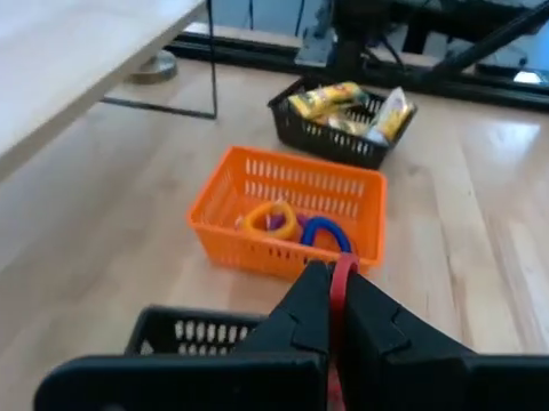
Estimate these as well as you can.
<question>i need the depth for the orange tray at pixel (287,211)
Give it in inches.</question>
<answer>13.5 inches.</answer>
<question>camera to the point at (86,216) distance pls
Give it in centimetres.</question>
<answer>37.4 centimetres.</answer>
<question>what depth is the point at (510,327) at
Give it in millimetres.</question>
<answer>301 millimetres.</answer>
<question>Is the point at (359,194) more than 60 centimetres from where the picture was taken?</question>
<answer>No.</answer>
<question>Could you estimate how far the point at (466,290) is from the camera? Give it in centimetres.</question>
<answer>32.7 centimetres.</answer>
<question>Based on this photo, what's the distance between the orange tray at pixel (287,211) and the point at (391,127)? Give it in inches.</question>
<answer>7.0 inches.</answer>
